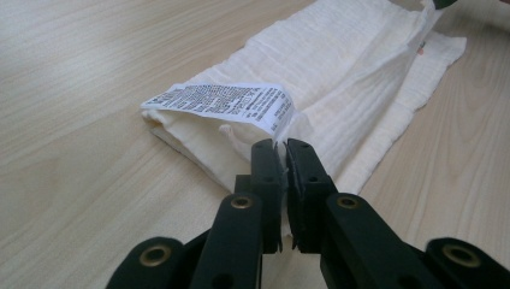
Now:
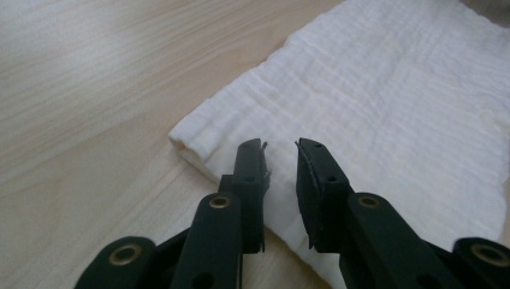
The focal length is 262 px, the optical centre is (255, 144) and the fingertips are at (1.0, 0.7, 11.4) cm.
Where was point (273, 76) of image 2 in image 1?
[230, 69]
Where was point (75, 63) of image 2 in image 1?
[69, 68]
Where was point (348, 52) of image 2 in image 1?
[297, 50]
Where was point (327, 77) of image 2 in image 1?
[277, 70]
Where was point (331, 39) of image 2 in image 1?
[283, 40]
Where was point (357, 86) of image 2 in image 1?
[302, 77]
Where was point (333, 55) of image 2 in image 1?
[284, 53]
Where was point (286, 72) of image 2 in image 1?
[242, 66]
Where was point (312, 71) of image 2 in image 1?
[264, 65]
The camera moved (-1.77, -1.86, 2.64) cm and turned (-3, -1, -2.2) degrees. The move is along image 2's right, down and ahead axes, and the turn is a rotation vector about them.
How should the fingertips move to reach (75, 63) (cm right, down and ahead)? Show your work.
Same point in image 1: (69, 68)
Lens distortion: small
Corrected for the turn = (69, 68) rotated by (3, 1, 2.2) degrees = (76, 47)
Parallax in y = 47 - 63 = -16 px
Pixels from centre = 47 - 144 = -97 px
Depth = (focal length * move down - pixels from centre * move ahead) / parallax = (262 * (-1.86) - (-97) * 2.64) / (-16) = (-487.32 - (-256.08)) / (-16) = -231.24 / (-16) = 14.5 cm
Right of the camera = (x - centre x) * depth / focal length = (75 - 255) * 14.5 / 262 = -10.0 cm
Down from the camera = (y - centre y) * depth / focal length = (63 - 144) * 14.5 / 262 = -4.5 cm
Offset = (right, down, depth) - fingertips = (-10.0, -4.5, 14.5) - (1.0, 0.7, 11.4) = (-11.0, -5.2, 3.1) cm
Would the fingertips close on that exact spot? no
